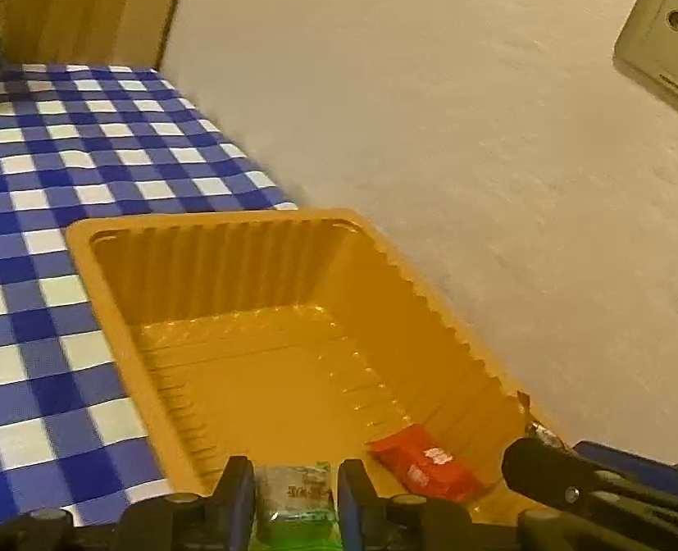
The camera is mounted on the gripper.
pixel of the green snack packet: (294,512)
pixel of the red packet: (422,465)
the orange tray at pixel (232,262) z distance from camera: 39 centimetres.
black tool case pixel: Not found.
